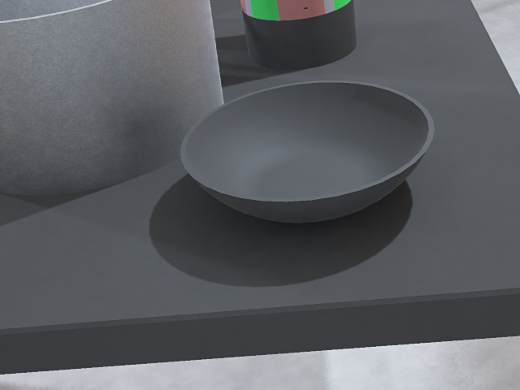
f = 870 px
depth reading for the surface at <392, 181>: 44.5 cm
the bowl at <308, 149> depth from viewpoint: 54.4 cm
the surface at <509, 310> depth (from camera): 41.6 cm
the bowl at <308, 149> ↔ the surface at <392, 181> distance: 10.8 cm
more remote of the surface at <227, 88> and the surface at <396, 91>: the surface at <227, 88>
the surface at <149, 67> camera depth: 52.5 cm
